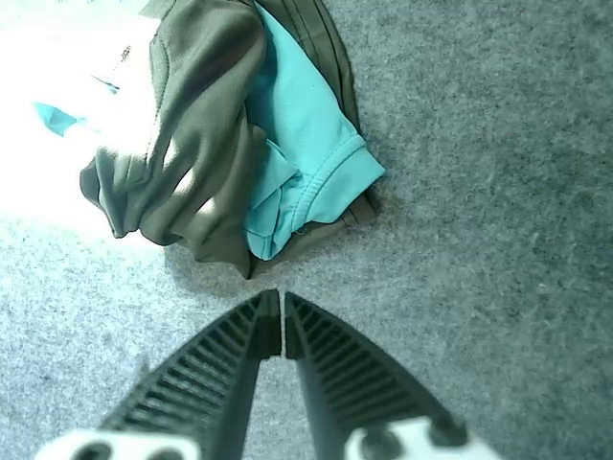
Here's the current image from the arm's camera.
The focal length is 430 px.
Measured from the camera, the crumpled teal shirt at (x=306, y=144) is 9.9 in away.
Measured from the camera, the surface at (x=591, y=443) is 9.6 in away.
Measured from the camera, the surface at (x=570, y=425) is 9.7 in away.
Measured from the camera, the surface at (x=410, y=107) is 10.6 in away.
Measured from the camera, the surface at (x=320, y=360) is 4.0 in away.
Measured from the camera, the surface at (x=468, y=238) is 10.3 in away.
